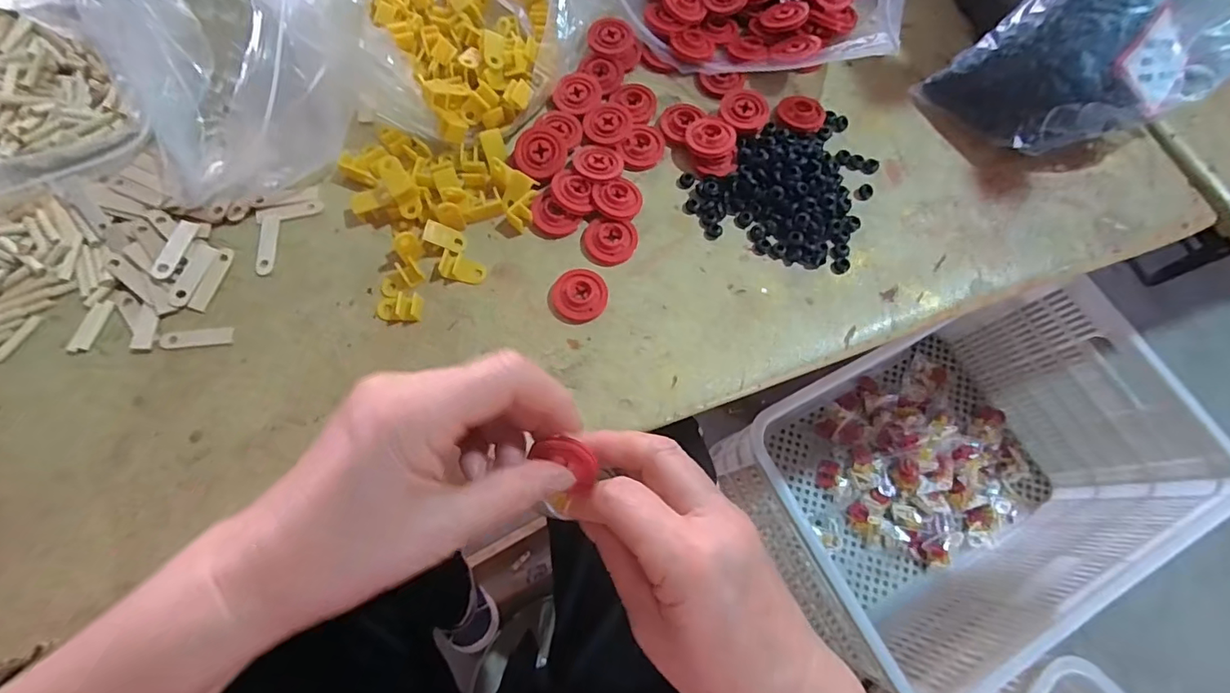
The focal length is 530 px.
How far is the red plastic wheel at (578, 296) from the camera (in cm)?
31.5
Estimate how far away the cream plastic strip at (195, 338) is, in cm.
29.8
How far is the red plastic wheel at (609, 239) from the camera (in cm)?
32.8
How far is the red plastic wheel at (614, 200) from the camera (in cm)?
33.4
